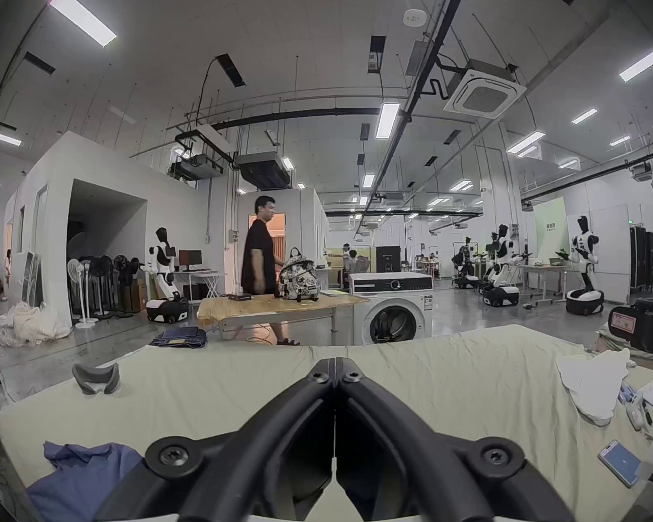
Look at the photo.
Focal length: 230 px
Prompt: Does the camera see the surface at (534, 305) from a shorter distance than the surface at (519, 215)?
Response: yes

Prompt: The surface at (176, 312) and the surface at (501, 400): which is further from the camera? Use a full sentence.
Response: From the camera's viewpoint, the farther of the surface at (176, 312) and the surface at (501, 400) is the surface at (176, 312).

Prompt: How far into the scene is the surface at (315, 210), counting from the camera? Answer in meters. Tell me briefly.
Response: The surface at (315, 210) appears at a camera distance of 6.79m.

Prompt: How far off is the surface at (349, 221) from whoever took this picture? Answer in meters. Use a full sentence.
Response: The z-distance from the camera to the surface at (349, 221) is 8.40m.

